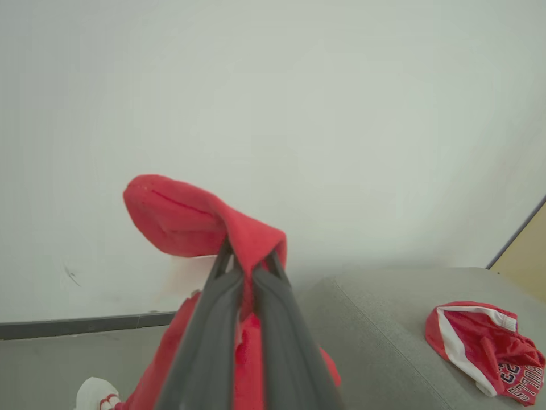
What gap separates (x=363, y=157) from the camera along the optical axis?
2.607 feet

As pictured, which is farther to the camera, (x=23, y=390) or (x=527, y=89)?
(x=527, y=89)

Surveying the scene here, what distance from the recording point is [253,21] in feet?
1.660

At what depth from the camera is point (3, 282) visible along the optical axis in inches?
19.39

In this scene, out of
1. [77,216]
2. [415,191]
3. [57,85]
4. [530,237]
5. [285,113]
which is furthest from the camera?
[530,237]

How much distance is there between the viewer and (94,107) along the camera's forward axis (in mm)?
449

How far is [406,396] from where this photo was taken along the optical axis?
18.19 inches

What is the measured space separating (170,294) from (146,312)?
0.273 feet

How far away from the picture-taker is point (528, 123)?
112.8 centimetres

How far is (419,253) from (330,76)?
3.087 ft

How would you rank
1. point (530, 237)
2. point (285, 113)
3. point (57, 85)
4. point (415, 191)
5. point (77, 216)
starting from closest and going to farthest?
point (57, 85) < point (77, 216) < point (285, 113) < point (415, 191) < point (530, 237)

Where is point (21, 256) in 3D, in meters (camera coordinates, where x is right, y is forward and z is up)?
(-0.496, 0.491, -0.101)

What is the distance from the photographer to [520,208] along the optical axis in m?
1.531

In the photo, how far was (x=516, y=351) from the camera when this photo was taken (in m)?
0.454

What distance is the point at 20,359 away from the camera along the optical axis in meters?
0.513

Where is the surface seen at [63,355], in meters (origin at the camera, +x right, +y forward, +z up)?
(-0.476, 0.562, -0.342)

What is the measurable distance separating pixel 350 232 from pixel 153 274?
2.052 ft

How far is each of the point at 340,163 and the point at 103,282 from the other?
0.665 meters

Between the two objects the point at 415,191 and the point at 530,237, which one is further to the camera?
the point at 530,237

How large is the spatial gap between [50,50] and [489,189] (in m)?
1.562

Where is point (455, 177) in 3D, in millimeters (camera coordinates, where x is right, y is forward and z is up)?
(684, 1076, 100)

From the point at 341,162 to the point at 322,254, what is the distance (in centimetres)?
32.0

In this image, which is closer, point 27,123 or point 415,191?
point 27,123
